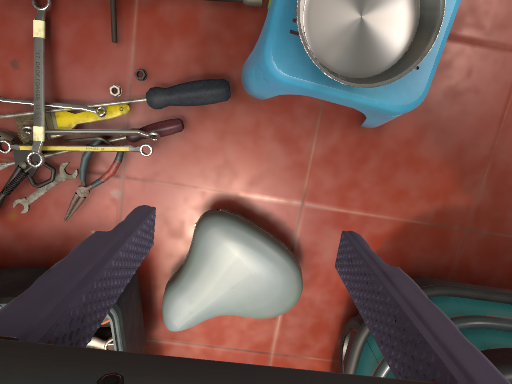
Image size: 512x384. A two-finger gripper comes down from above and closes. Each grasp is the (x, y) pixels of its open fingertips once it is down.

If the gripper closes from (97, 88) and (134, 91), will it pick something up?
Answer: Yes

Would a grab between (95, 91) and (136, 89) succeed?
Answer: Yes

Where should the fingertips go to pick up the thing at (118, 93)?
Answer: [[103, 90], [128, 91]]

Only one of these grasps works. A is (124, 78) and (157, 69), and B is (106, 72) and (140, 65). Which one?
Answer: A

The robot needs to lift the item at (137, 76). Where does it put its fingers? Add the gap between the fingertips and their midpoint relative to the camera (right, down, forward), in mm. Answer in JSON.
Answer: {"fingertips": [[138, 87], [143, 61]], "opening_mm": 40, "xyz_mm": [-176, -180, 534]}

